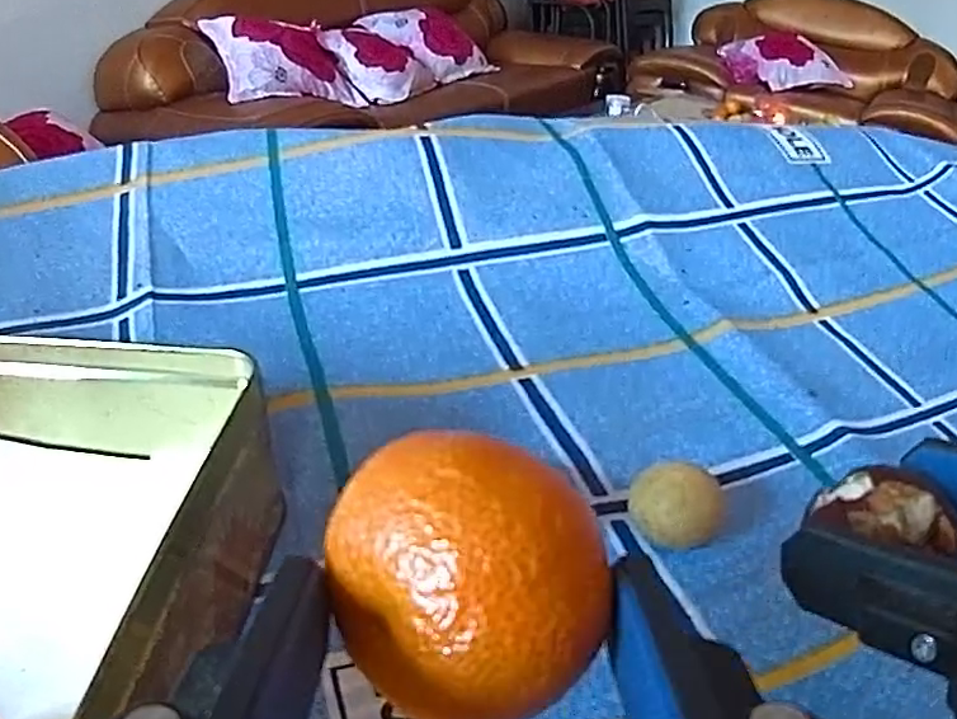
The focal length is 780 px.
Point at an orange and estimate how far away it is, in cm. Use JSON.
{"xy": [462, 551], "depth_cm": 10.2}
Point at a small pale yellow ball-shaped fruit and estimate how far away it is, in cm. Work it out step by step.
Location: (674, 499)
Endpoints: (628, 504), (724, 504)
Span in the image = 724 - 628 = 96 px
True span ≈ 2.8 cm
Depth = focal length · true span / span in the image = 780 · 2.8 / 96 = 22.8 cm
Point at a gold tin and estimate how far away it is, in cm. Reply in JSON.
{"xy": [81, 396], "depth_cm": 23.9}
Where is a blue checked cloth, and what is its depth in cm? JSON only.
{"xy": [603, 294], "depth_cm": 34.9}
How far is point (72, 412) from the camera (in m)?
0.244
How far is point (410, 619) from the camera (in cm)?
10.2
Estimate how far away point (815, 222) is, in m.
0.390
